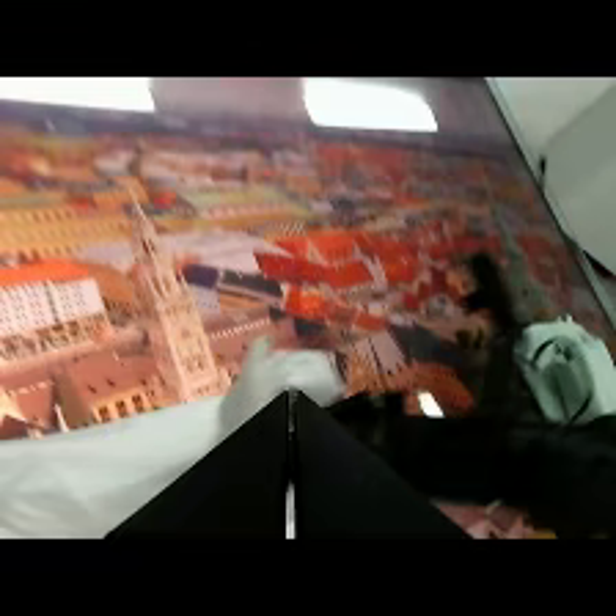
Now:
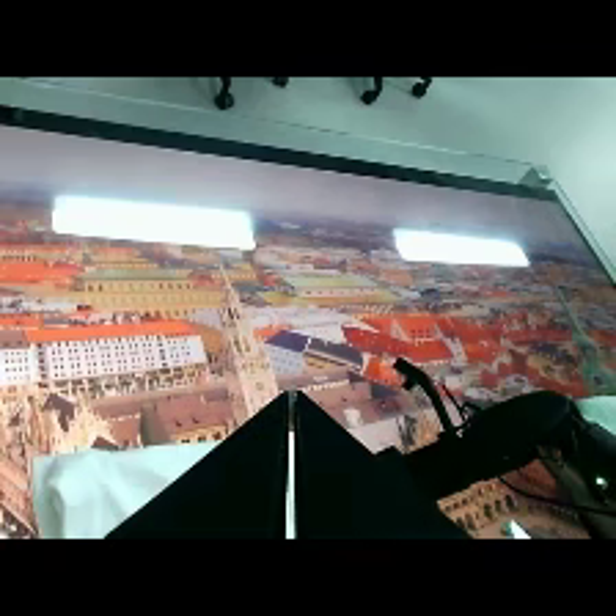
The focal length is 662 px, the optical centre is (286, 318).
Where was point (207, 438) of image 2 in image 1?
[126, 403]
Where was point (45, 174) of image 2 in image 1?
out of view
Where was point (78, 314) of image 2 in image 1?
out of view
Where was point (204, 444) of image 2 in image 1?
[122, 406]
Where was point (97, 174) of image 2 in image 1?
out of view
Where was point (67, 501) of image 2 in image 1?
out of view
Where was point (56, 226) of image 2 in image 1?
out of view
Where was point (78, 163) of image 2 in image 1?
out of view
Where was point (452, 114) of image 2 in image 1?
out of view
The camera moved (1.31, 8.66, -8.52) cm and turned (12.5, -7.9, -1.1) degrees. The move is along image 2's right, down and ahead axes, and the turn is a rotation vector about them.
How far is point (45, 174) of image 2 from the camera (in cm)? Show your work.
In image 1: out of view, so can't triangulate
Estimated depth: about 85.8 cm
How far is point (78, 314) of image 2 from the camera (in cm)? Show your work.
In image 1: out of view, so can't triangulate
Estimated depth: about 74.7 cm
